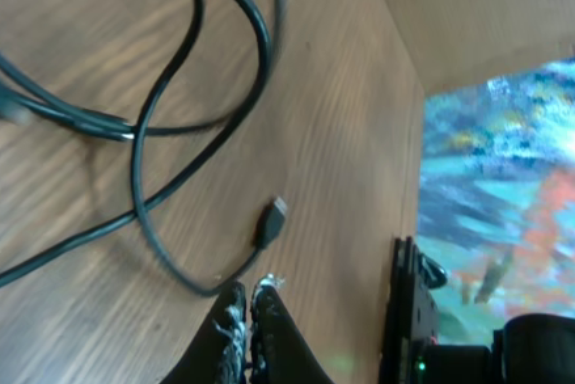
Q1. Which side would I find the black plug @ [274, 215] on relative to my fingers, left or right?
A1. Right.

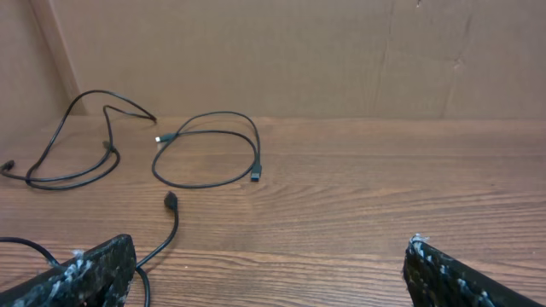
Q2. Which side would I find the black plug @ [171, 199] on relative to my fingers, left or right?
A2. Left.

